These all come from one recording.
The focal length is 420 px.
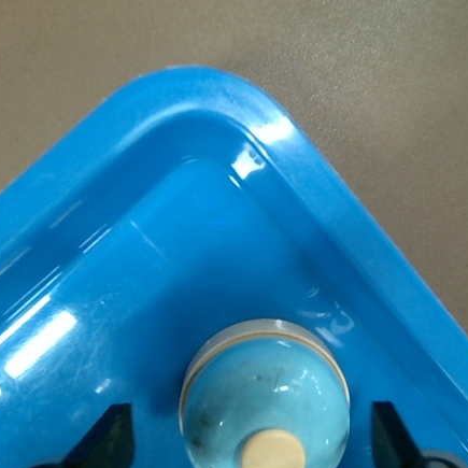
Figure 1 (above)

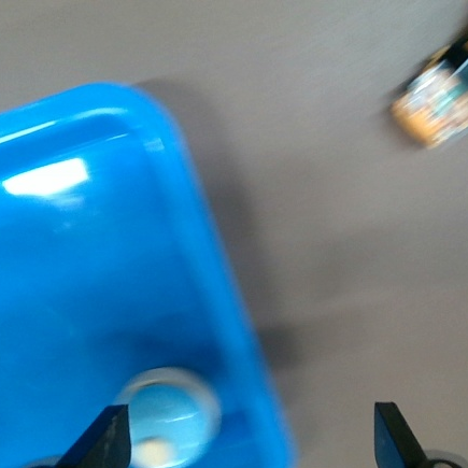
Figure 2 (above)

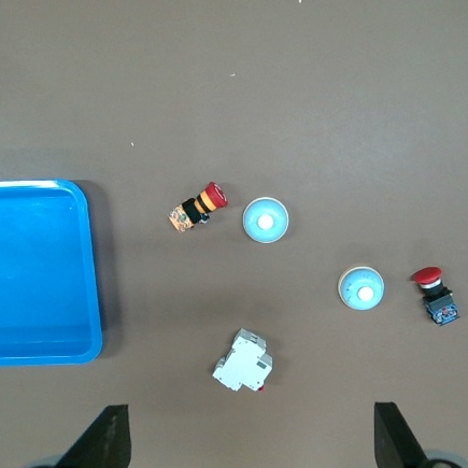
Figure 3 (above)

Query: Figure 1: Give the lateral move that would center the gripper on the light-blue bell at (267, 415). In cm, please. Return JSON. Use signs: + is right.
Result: {"right_cm": 0.7}
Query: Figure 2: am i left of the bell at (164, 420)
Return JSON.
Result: {"value": false}
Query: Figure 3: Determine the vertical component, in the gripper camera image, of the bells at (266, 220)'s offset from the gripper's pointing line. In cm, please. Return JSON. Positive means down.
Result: {"down_cm": -6.7}
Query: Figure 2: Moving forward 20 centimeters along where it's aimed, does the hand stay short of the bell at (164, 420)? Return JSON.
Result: {"value": false}
